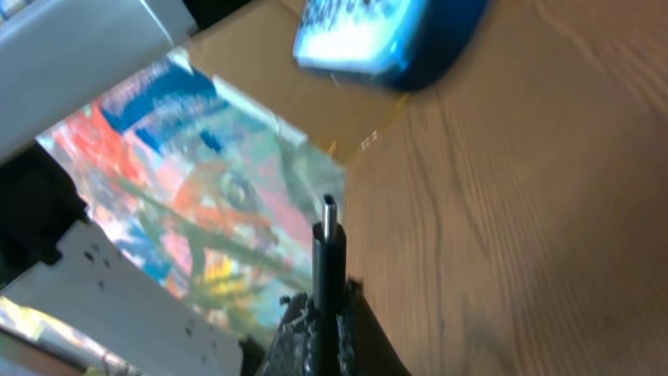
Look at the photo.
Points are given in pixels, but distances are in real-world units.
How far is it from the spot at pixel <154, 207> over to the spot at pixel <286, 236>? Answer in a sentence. The distance of the spot at pixel <154, 207> from the spot at pixel <286, 236> is about 0.376 metres.
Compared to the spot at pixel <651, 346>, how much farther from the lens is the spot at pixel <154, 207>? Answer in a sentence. The spot at pixel <154, 207> is more remote from the camera than the spot at pixel <651, 346> by 0.800 metres.
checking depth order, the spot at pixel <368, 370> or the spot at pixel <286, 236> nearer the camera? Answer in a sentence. Out of the spot at pixel <368, 370> and the spot at pixel <286, 236>, closest to the camera is the spot at pixel <368, 370>.
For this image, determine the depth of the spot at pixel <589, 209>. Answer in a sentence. The photo places the spot at pixel <589, 209> at a depth of 0.342 metres.
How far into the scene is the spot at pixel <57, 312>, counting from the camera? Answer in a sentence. The distance from the camera to the spot at pixel <57, 312> is 0.260 metres.
